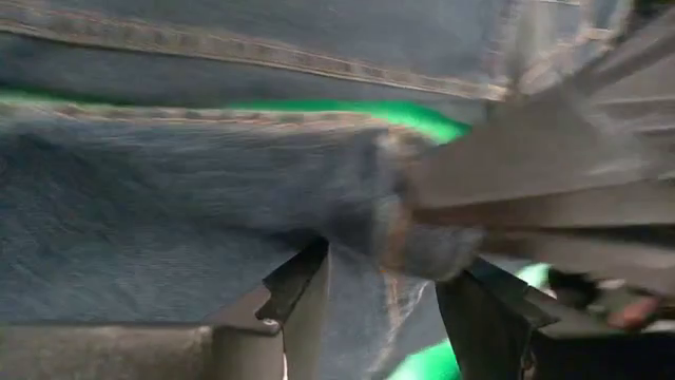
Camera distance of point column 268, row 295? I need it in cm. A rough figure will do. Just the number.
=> 7
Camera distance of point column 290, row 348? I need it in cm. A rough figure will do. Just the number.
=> 6
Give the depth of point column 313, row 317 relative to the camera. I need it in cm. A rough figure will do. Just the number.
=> 8
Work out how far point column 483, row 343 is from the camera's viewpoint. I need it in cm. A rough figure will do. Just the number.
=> 7
